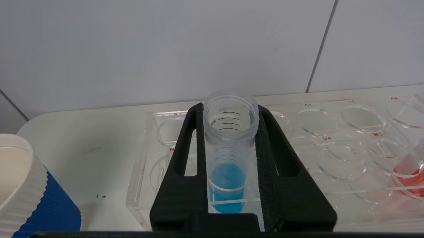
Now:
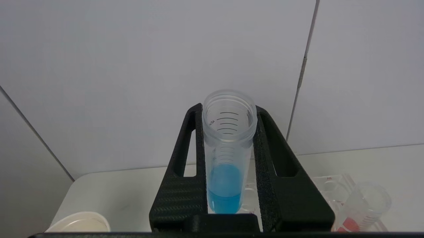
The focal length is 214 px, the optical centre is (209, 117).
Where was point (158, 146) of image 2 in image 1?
[136, 72]
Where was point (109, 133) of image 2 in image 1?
[64, 48]
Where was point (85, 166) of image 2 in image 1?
[41, 102]
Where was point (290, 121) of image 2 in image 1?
[322, 34]
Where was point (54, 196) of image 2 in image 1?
hidden
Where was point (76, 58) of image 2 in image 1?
out of view
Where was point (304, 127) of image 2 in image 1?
[341, 46]
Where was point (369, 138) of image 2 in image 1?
[423, 69]
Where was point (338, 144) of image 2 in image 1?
[380, 77]
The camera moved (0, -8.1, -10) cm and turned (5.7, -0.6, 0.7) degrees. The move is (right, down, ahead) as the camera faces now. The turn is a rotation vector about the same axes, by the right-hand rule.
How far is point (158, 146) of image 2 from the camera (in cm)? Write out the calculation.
Same point in image 1: (136, 72)
Lens distortion: small
Without the rotation = (136, 72) rotated by (-5.7, 0.6, -0.7) degrees = (139, 95)
Parallax in y = 95 - 146 = -51 px
Pixels from centre = 95 - 117 = -22 px
Depth = (focal length * move down - pixels from centre * move ahead) / parallax = (214 * (-8.1) - (-22) * (-10)) / (-51) = (-1733.4 - 220) / (-51) = -1953.4 / (-51) = 38.3 cm
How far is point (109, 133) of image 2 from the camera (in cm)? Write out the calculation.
Same point in image 1: (64, 48)
Lens distortion: small
Without the rotation = (64, 48) rotated by (-5.7, 0.6, -0.7) degrees = (70, 73)
Parallax in y = 73 - 133 = -60 px
Pixels from centre = 73 - 117 = -44 px
Depth = (focal length * move down - pixels from centre * move ahead) / parallax = (214 * (-8.1) - (-44) * (-10)) / (-60) = (-1733.4 - 440) / (-60) = -2173.4 / (-60) = 36.2 cm
